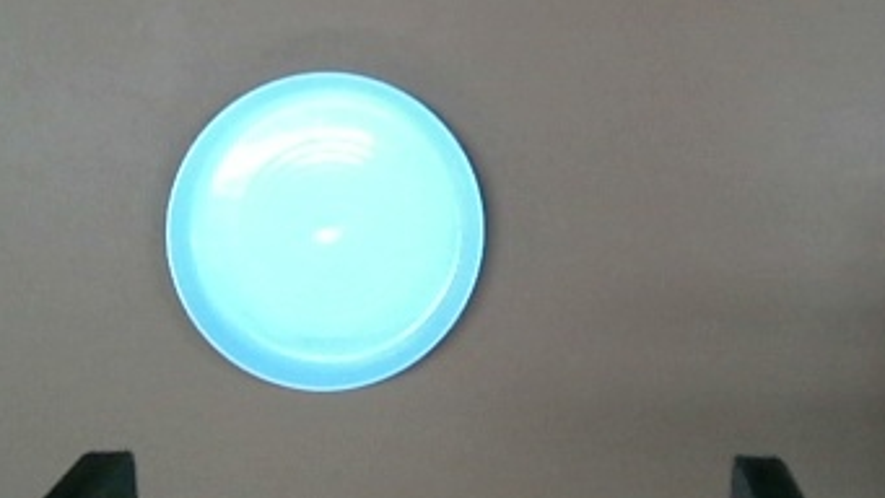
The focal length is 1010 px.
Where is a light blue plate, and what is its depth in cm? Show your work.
Position in the image: (323, 219)
Endpoints: (167, 232), (484, 232)
Apparent size = 484 − 167 = 317 px
Actual size ≈ 18.5 cm
Depth = focal length × actual size / apparent size = 1010 × 18.5 / 317 = 58.9 cm
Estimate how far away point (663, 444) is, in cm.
60.2
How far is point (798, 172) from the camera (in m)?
0.61
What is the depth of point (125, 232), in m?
0.60
